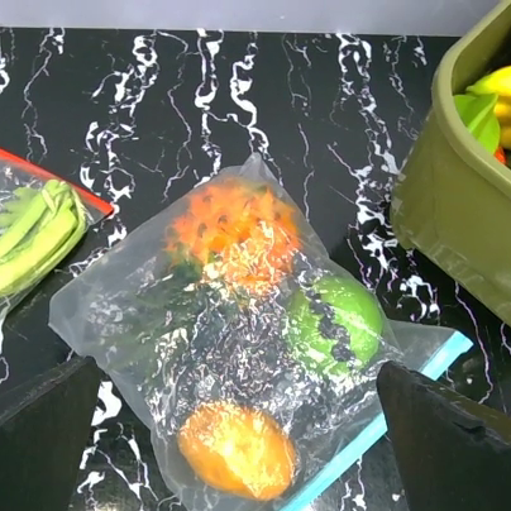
- If we keep only the pixel columns to the left of the orange pineapple's center, is the green ball's center kept?
= no
- If you rotated this photo by 180 degrees, would the green ball be the lower of the two, compared with the orange pineapple?
= no
- Suppose the green ball and the yellow-orange fruit at pixel <237, 449> swapped positions. From the camera's view, which side of the yellow-orange fruit at pixel <237, 449> would the green ball sit on, left or right?
= left
